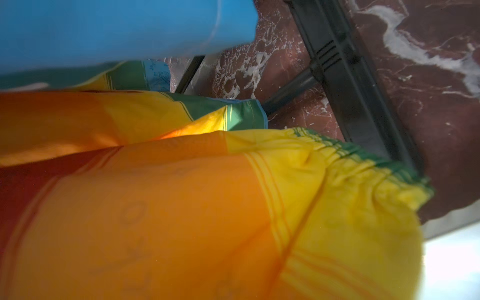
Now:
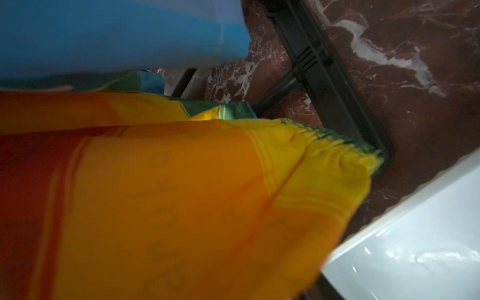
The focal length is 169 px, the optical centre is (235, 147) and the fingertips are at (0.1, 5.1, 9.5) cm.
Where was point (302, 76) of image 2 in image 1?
[321, 74]
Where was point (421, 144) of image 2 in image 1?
[459, 163]
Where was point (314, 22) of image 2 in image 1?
[339, 8]
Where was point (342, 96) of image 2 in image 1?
[367, 100]
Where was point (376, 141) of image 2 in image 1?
[404, 157]
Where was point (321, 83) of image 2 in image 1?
[343, 85]
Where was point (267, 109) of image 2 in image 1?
[279, 107]
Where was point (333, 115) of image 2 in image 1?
[354, 123]
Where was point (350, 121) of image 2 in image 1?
[375, 131]
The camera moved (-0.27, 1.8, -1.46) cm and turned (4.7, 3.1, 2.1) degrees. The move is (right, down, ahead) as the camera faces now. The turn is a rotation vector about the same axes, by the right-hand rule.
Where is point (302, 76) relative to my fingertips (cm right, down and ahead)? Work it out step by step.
In image 1: (321, 74)
Lens distortion: small
With the camera's turn undone = (321, 74) rotated by (-4.7, -3.1, -2.1) degrees = (305, 89)
Parallax in y = 89 − 76 = 13 px
Pixels from centre = 89 − 147 = -58 px
Depth = (focal length × move down − pixels from centre × move ahead) / parallax = (169 × 1.8 − (-58) × (-1.46)) / 13 = (304.2 − 84.68) / 13 = 219.52 / 13 = 16.9 cm
Right of the camera ≈ 6.7 cm
Down from the camera ≈ -6.7 cm
Offset = (right, down, depth) − fingertips = (6.7, -6.7, 16.9) − (0.1, 5.1, 9.5) = (6.6, -11.8, 7.4) cm
Would closing now pinch that exact spot? no
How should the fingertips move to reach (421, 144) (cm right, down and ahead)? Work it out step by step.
In image 1: (459, 163)
Lens distortion: small
With the camera's turn undone = (459, 163) rotated by (-4.7, -3.1, -2.1) degrees = (438, 168)
Parallax in y = 168 − 144 = 24 px
Pixels from centre = 168 − 147 = 21 px
Depth = (focal length × move down − pixels from centre × move ahead) / parallax = (169 × 1.8 − 21 × (-1.46)) / 24 = (304.2 − (-30.66)) / 24 = 334.86 / 24 = 14.0 cm
Right of the camera = (x − centre x) × depth / focal length = (421 − 235) × 14.0 / 169 = 15.4 cm
Down from the camera = (y − centre y) × depth / focal length = (144 − 147) × 14.0 / 169 = -0.2 cm
Offset = (right, down, depth) − fingertips = (15.4, -0.2, 14.0) − (0.1, 5.1, 9.5) = (15.3, -5.3, 4.5) cm
Would closing now pinch that exact spot? no
